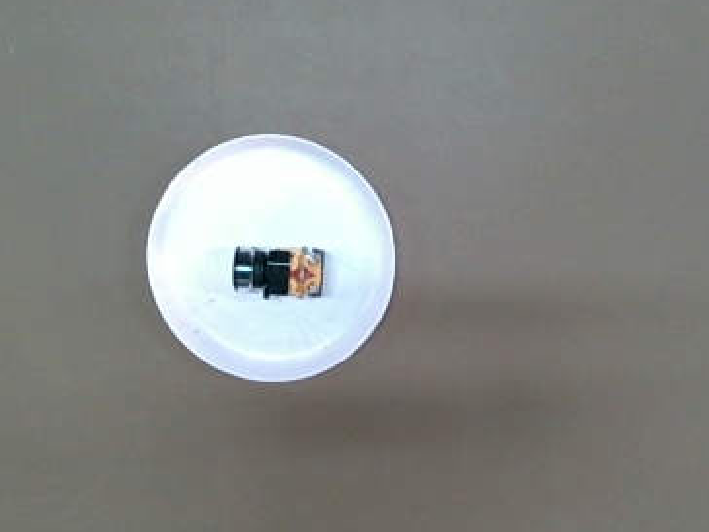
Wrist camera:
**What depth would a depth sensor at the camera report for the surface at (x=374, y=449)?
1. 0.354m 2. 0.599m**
2. 0.599m

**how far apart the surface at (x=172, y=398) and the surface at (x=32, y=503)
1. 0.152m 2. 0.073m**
1. 0.152m

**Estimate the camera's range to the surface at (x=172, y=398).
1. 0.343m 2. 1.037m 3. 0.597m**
3. 0.597m

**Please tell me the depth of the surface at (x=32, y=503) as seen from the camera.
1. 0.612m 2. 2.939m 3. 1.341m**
1. 0.612m

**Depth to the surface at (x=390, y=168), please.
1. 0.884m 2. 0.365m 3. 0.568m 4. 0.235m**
3. 0.568m

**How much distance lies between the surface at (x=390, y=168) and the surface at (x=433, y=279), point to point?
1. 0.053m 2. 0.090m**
2. 0.090m

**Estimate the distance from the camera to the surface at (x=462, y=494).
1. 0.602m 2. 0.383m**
1. 0.602m

